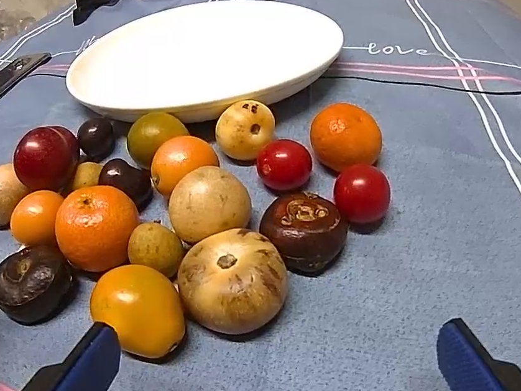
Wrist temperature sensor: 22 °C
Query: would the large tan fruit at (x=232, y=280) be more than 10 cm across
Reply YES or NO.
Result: NO
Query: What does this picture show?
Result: It shows an assortment of round, fruit-like items on a blue cloth in front of a white dish, seen from a gripper's camera.
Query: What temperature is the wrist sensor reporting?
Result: The wrist sensor is reporting 22 °C.
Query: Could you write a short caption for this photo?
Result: Colorful round fruits are gathered beside an empty white dish on a blue cloth.
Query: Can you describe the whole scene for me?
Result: A cluster of round fruits in orange, red, tan, green and dark brown sits on a blue cloth with white and pink lines. Behind them is an empty white oval dish, and the word "love" is printed on the cloth nearby. Two dark blue gripper tips poke in at the bottom corners.
